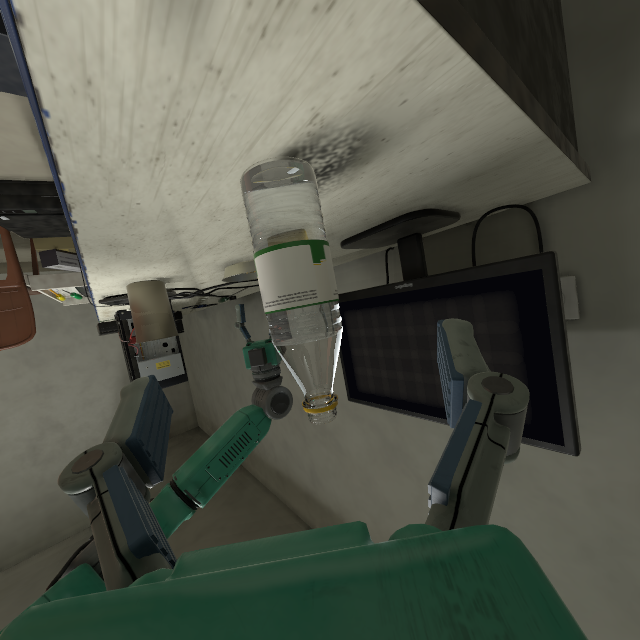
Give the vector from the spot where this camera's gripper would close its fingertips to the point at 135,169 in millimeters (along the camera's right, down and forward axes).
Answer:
(-115, -124, 57)

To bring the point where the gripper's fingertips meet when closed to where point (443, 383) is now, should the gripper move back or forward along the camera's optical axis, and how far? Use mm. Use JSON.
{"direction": "back", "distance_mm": 23}

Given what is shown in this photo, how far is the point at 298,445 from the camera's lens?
1462 millimetres

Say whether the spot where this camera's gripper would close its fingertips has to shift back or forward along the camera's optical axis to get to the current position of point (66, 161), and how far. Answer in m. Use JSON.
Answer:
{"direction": "forward", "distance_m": 0.037}

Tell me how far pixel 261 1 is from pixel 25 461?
3.808m

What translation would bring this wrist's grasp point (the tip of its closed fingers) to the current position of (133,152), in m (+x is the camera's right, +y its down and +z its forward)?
(-0.105, -0.125, 0.040)

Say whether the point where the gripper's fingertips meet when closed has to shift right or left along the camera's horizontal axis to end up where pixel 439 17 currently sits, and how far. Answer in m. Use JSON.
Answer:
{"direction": "right", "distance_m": 0.062}

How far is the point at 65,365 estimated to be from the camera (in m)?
2.645

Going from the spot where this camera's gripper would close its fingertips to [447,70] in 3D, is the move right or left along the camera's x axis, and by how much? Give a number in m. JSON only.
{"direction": "right", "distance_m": 0.079}

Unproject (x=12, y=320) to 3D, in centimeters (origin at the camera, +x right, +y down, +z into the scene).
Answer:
(-185.8, 0.3, 162.3)

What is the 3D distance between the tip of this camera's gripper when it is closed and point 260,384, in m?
0.480

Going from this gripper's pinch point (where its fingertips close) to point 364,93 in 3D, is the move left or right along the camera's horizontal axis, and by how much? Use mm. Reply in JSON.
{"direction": "right", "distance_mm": 34}

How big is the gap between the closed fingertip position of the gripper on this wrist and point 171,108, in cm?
14.6

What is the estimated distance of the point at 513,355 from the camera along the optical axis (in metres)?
0.402

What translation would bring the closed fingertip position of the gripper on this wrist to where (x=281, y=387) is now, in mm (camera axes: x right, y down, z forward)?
(-75, 126, 464)

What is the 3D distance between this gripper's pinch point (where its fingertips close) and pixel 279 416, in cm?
49.8

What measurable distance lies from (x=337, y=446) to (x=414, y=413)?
29.06 inches

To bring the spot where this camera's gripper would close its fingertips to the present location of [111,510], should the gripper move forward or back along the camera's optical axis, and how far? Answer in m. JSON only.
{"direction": "back", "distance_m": 0.061}

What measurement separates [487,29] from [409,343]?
432 mm

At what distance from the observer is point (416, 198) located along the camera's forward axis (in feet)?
1.164
